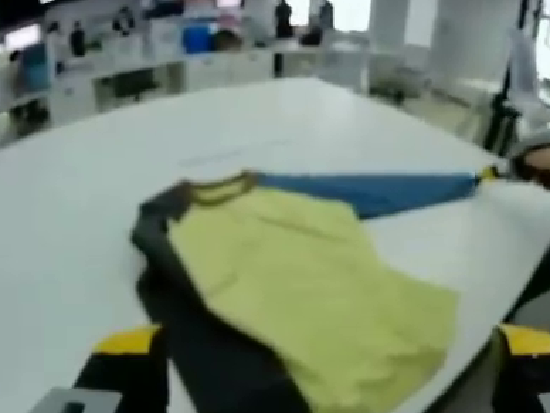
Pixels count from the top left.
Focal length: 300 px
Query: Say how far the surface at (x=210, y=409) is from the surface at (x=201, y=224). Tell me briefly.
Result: 272 millimetres
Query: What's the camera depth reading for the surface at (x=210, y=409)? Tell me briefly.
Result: Estimated at 204 millimetres.
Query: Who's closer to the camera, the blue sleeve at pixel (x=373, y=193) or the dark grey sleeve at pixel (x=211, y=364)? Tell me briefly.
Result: Closer: the dark grey sleeve
